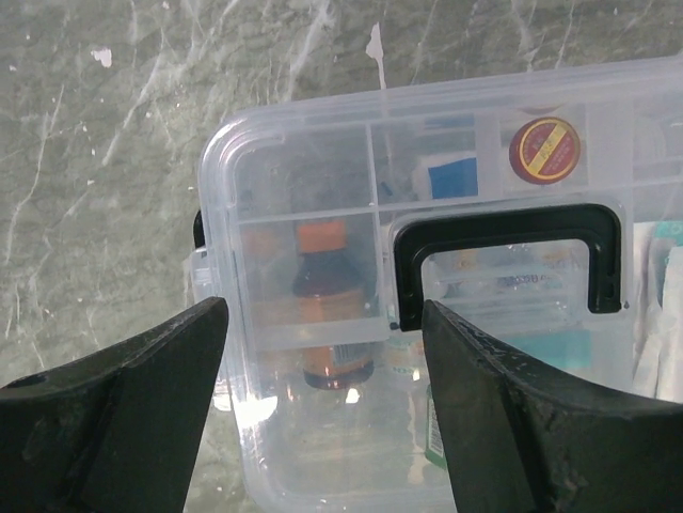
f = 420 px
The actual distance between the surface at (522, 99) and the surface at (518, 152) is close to 18 mm.
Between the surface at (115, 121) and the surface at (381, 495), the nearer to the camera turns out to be the surface at (381, 495).
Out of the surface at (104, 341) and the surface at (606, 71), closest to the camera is the surface at (606, 71).
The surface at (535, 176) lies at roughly 144 mm from the camera.
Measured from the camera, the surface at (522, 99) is 142 mm away.
